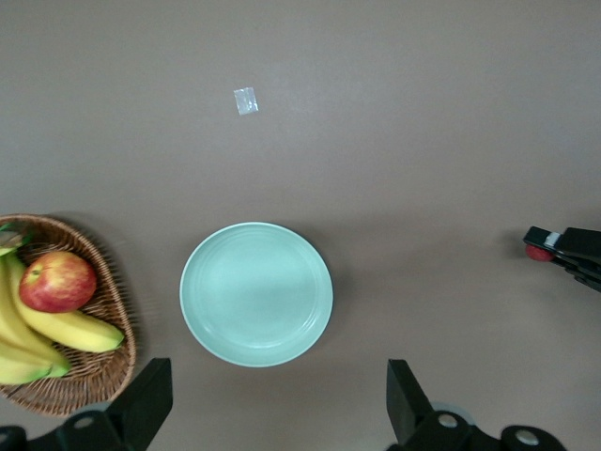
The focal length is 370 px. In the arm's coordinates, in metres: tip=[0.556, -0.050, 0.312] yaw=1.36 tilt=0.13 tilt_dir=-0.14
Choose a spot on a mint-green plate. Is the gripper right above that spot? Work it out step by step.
Mint-green plate: at (257, 295)
Going straight down, the gripper lands at: (293, 224)
Gap right in the image ≈ -0.049 m
Gap up in the image ≈ -0.094 m
Image right, in the arm's axes = (cos(yaw), sin(yaw)) = (cos(1.36), sin(1.36)) = (0.209, 0.978)
Image up, in the arm's axes = (-sin(yaw), cos(yaw)) = (-0.978, 0.209)
Move = gap right · image right + gap up · image up = -0.049 · (0.209, 0.978) + (-0.094) · (-0.978, 0.209) = (0.082, -0.068) m
Goal = tip + move = (0.556, -0.050) + (0.082, -0.068) = (0.638, -0.118) m
Length of the move = √(0.082² + (-0.068)²) = 0.107 m
Lined up (within 0.02 m)? 0.107 ≥ 0.02, so no
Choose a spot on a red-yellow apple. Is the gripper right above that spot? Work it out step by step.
Red-yellow apple: at (59, 281)
Going straight down, the gripper lands at: (293, 224)
Gap right in the image ≈ -0.269 m
Gap up in the image ≈ -0.045 m
Image right, in the arm's axes = (cos(yaw), sin(yaw)) = (cos(1.36), sin(1.36)) = (0.209, 0.978)
Image up, in the arm's axes = (-sin(yaw), cos(yaw)) = (-0.978, 0.209)
Move = gap right · image right + gap up · image up = -0.269 · (0.209, 0.978) + (-0.045) · (-0.978, 0.209) = (-0.012, -0.272) m
Goal = tip + move = (0.556, -0.050) + (-0.012, -0.272) = (0.544, -0.322) m
Length of the move = √((-0.012)² + (-0.272)²) = 0.272 m
Lined up (within 0.02 m)? 0.272 ≥ 0.02, so no
